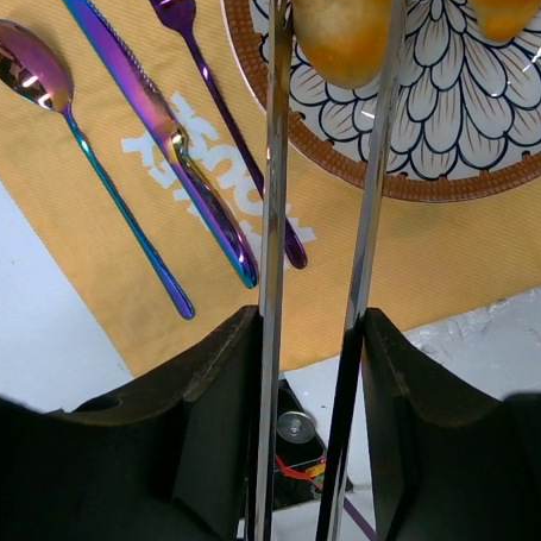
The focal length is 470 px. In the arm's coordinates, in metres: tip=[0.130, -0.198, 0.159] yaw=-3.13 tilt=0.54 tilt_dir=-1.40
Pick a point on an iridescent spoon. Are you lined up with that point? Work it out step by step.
Iridescent spoon: at (26, 65)
Going straight down, the gripper lands at: (343, 208)
Gap right in the picture ≈ -0.179 m
Gap up in the picture ≈ 0.081 m
Picture right, in the arm's axes = (cos(yaw), sin(yaw)) = (cos(-3.13), sin(-3.13)) = (-1.000, -0.012)
Picture up, in the arm's axes = (-sin(yaw), cos(yaw)) = (0.012, -1.000)
Move = gap right × picture right + gap up × picture up = -0.179 × (-1.000, -0.012) + 0.081 × (0.012, -1.000) = (0.180, -0.079) m
New position = tip + move = (0.130, -0.198) + (0.180, -0.079) = (0.310, -0.277) m
Length of the move = √(0.180² + (-0.079)²) = 0.197 m
Lined up (within 0.02 m)? 0.197 ≥ 0.02, so no
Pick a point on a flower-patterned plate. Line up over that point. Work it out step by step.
Flower-patterned plate: at (513, 126)
Going straight down, the gripper lands at: (343, 208)
Gap right in the picture ≈ 0.090 m
Gap up in the picture ≈ 0.052 m
Picture right, in the arm's axes = (cos(yaw), sin(yaw)) = (cos(-3.13), sin(-3.13)) = (-1.000, -0.012)
Picture up, in the arm's axes = (-sin(yaw), cos(yaw)) = (0.012, -1.000)
Move = gap right × picture right + gap up × picture up = 0.090 × (-1.000, -0.012) + 0.052 × (0.012, -1.000) = (-0.089, -0.053) m
New position = tip + move = (0.130, -0.198) + (-0.089, -0.053) = (0.041, -0.251) m
Length of the move = √((-0.089)² + (-0.053)²) = 0.104 m
Lined up before the move (within 0.02 m)? 0.104 ≥ 0.02, so no
